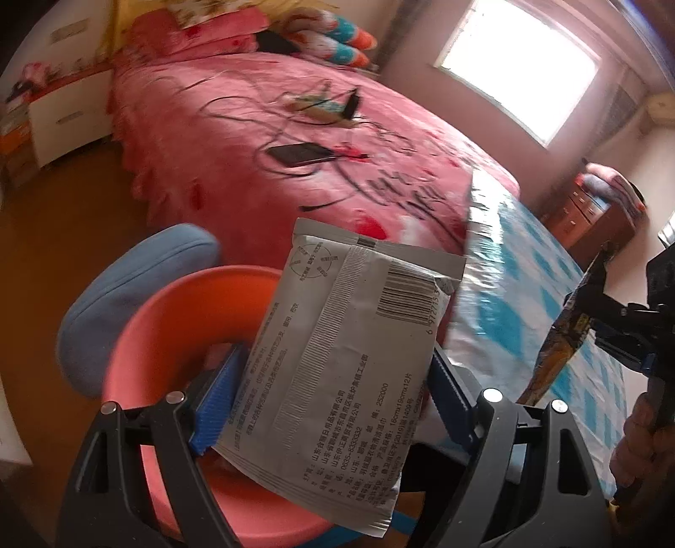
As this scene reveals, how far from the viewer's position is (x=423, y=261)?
0.121m

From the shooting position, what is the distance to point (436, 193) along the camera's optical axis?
0.514m

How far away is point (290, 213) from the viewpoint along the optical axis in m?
0.321

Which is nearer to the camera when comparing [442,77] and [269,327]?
[269,327]

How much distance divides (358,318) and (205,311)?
15.9cm

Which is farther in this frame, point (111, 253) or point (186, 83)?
point (111, 253)

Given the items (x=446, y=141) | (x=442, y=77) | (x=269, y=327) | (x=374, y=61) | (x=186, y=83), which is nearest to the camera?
(x=269, y=327)

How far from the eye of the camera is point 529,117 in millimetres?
1651

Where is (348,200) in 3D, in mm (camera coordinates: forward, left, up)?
(357, -21, 105)

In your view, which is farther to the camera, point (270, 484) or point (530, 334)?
point (530, 334)

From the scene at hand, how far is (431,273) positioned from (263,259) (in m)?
0.255

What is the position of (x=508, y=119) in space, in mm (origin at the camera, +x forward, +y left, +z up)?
(1749, -1699, 1521)

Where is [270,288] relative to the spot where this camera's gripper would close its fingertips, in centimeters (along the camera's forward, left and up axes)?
(8.5, 5.4, 2.4)

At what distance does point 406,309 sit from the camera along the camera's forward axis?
106mm

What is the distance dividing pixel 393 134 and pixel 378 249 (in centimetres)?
70.9

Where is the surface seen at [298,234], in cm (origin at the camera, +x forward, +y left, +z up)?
(13.8, 1.9, 2.2)

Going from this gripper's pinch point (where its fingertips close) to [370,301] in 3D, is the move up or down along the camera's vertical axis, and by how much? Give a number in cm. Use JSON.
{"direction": "up", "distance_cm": 2.4}

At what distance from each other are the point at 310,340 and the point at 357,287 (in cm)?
3.1

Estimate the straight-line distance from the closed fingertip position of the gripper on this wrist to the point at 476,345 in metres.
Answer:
0.110

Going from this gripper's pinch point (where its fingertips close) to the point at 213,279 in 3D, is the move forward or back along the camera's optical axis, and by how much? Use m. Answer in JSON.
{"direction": "forward", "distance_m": 0.061}

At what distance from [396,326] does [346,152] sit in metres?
0.472

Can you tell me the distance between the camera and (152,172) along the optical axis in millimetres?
482

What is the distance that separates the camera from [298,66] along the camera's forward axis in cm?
101.8

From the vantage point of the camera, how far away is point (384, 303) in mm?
108

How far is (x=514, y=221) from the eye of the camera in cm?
36.1

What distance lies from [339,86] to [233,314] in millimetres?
1126

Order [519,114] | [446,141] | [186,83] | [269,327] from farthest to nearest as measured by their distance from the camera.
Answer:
[519,114]
[446,141]
[186,83]
[269,327]
